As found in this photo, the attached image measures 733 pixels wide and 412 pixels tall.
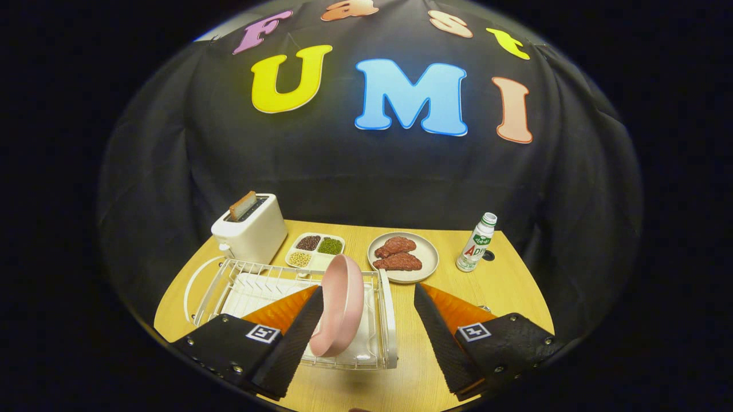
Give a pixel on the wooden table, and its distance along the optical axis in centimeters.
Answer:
(509, 286), 38.7 centimeters

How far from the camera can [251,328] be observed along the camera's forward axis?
0.203ft

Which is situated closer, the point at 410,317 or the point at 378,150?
the point at 410,317

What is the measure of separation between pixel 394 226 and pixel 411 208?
106 mm

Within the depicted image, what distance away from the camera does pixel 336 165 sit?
0.581 m

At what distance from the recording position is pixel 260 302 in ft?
1.092

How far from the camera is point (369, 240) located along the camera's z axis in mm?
594

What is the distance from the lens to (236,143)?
0.528 m

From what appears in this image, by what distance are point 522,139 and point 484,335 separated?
0.733 metres

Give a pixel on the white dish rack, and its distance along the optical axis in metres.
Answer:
[389, 320], 0.224 metres

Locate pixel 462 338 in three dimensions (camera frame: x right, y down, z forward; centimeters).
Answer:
(4.3, 6.7, 6.1)

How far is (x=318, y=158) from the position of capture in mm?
570

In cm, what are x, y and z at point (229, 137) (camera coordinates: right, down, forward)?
(-54.9, -33.7, 51.1)

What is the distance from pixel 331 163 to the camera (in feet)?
1.898

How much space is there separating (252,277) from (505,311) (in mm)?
654

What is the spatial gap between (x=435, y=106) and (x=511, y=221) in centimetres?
60.7

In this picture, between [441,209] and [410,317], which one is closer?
[410,317]

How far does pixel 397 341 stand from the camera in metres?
0.285

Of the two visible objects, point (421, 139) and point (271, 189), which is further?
point (271, 189)
